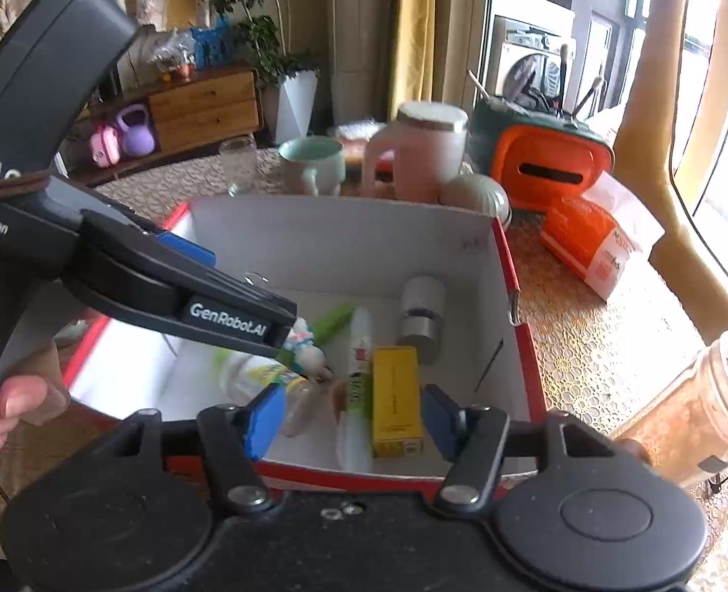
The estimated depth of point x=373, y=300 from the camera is 344 mm.
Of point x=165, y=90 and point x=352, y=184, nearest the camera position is point x=352, y=184.
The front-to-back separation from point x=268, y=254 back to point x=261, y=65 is 1041 mm.
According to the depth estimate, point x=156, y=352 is 263 mm from the camera.
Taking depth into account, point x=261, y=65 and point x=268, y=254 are 1507 mm apart.
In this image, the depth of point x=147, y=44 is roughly 1252 mm.
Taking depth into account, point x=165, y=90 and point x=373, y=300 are 1561 mm apart.
